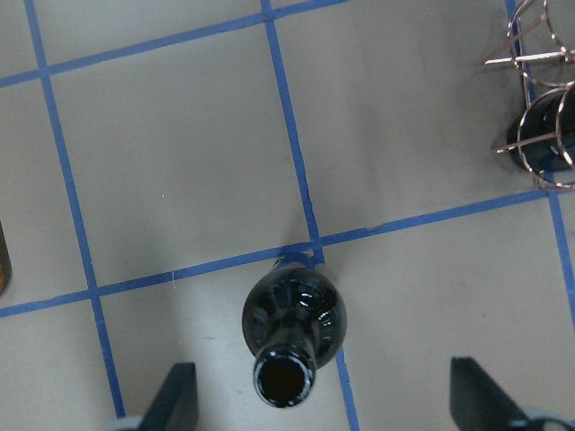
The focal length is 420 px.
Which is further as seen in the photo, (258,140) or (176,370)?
(258,140)

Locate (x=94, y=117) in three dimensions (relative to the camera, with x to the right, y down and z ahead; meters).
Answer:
(-0.209, -0.101, 0.437)

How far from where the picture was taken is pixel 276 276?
28.0 cm

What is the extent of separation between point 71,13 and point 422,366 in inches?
20.53

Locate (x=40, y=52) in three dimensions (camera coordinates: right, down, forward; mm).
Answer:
(-267, -170, 438)

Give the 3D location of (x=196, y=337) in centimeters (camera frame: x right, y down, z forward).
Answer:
(-10.2, 13.1, 43.8)

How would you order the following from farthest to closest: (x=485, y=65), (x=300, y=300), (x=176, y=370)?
(x=485, y=65), (x=300, y=300), (x=176, y=370)

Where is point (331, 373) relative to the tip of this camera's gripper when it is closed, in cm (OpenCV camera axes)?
(2.9, 10.8, 27.3)

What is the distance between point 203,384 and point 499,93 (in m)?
0.430

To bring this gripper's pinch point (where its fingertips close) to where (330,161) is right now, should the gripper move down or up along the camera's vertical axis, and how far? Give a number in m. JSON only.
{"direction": "up", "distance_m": 0.113}

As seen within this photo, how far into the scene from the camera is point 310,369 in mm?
192

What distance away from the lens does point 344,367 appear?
1.416 feet

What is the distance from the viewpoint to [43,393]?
1.463 feet

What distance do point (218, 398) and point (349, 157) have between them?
288mm

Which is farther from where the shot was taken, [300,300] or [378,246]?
[378,246]

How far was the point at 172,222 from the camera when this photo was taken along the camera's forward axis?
0.436m

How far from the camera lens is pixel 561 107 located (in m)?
0.306

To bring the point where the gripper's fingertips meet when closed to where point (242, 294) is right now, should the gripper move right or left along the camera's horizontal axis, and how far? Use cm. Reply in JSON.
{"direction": "left", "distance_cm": 6.4}

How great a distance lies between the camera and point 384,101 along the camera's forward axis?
42.5cm

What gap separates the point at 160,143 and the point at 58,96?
12.0cm

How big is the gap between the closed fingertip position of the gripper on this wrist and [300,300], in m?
0.103

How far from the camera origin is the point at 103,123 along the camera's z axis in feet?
1.433

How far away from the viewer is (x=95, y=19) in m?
0.434

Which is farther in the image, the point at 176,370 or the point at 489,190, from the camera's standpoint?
the point at 489,190

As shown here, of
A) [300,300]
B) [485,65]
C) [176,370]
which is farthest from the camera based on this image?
[485,65]

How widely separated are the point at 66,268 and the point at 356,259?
0.308 metres

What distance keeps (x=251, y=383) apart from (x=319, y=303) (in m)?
0.218
